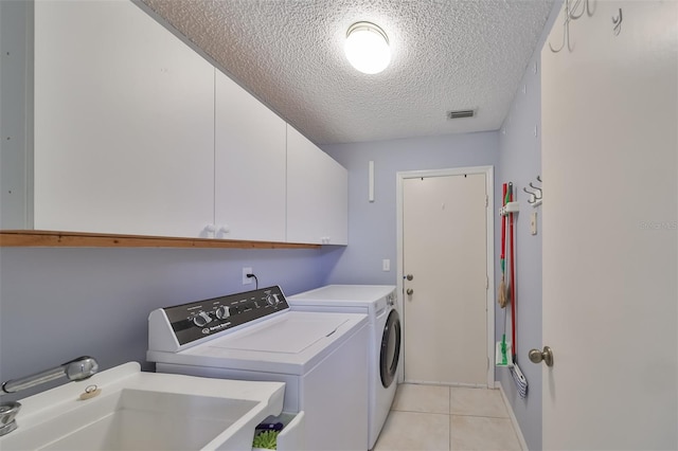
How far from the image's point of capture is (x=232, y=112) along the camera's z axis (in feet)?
4.96

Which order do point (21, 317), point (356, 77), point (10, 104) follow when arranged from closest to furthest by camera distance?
point (10, 104)
point (21, 317)
point (356, 77)

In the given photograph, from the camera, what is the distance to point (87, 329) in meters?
1.20

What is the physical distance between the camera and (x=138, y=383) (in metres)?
1.14

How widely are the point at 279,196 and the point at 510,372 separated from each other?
7.06 feet

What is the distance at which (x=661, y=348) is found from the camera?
52 cm

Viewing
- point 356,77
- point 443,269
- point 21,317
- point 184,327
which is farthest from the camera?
point 443,269

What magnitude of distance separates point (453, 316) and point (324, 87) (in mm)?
2298

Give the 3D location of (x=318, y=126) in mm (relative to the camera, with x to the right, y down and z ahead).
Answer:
(-184, -883, 2951)

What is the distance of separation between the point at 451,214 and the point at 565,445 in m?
2.41

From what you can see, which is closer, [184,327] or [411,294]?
[184,327]

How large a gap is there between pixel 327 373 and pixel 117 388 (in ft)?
2.45

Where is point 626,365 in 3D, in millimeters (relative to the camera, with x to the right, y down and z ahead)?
(529, 258, 609)

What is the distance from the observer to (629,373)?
1.97 feet

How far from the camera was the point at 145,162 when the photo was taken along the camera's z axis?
1.06 metres

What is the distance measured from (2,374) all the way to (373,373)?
1746 mm

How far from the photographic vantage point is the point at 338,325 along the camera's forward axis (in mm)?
1730

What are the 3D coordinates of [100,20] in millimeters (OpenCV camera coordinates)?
(-666, -572, 923)

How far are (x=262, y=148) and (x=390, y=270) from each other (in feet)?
6.37

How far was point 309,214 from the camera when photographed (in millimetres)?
2387

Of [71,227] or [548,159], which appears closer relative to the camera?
[71,227]

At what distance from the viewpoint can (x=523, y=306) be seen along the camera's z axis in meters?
2.08

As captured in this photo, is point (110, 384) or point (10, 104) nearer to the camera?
point (10, 104)
